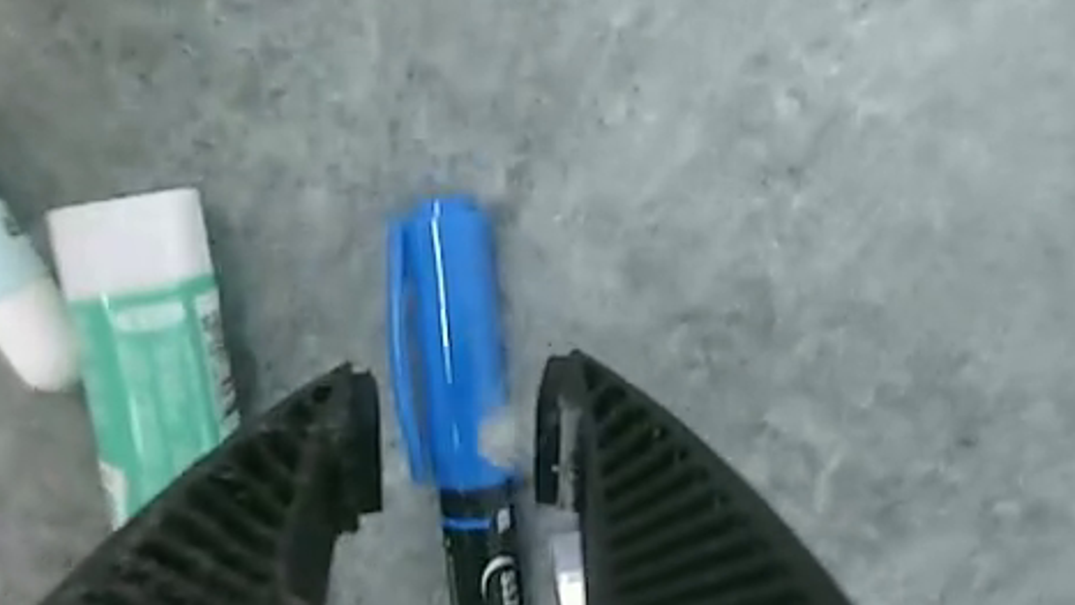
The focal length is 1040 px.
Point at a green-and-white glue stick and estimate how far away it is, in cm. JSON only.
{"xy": [151, 368], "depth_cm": 13.6}
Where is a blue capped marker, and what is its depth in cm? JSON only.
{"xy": [444, 329], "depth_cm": 14.1}
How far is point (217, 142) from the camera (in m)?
0.151
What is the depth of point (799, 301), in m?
0.152
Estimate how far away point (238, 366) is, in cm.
15.3
